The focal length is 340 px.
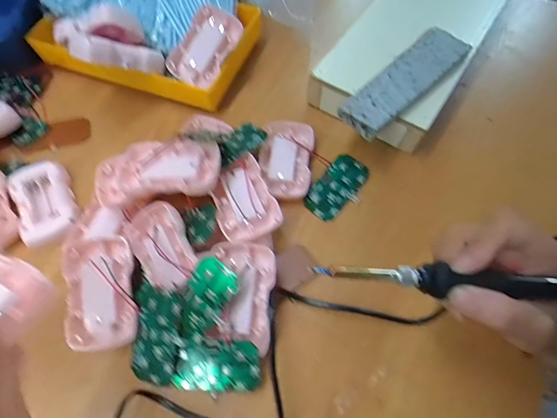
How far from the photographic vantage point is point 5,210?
32.8 cm

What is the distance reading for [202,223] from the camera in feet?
0.981

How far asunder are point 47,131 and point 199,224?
0.236 meters

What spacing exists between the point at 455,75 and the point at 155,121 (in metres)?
0.332

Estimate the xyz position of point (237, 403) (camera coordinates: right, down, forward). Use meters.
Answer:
(-0.031, 0.149, 0.263)

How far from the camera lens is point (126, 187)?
0.989 feet

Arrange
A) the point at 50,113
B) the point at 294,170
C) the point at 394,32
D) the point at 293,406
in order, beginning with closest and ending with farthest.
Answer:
the point at 293,406, the point at 294,170, the point at 50,113, the point at 394,32

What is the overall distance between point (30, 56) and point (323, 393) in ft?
1.624

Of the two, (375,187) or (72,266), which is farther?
(375,187)

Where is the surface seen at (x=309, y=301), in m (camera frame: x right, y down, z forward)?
(0.027, 0.079, 0.295)

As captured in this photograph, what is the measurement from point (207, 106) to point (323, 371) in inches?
11.70

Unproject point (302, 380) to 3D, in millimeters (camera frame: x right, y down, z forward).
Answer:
(19, 138, 275)

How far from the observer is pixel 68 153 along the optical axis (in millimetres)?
381

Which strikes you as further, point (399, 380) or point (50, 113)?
point (50, 113)

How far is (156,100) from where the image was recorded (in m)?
0.406

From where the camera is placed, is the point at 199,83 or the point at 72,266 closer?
the point at 72,266

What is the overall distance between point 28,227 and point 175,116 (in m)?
0.185

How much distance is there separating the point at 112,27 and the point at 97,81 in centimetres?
9.5

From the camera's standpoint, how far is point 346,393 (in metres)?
0.272

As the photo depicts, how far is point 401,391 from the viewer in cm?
27.2

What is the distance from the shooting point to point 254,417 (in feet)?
0.850

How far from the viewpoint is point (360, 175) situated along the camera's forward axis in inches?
14.01

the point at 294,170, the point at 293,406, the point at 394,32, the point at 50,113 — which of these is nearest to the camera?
the point at 293,406
